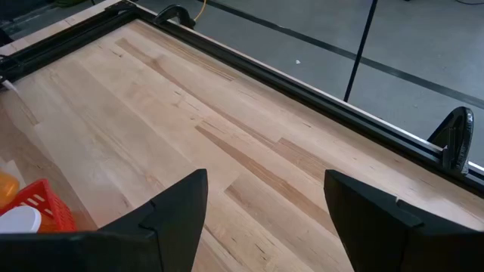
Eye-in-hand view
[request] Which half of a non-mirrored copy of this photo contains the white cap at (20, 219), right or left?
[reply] Left.
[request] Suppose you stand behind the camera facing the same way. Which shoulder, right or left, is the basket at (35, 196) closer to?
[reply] Left.
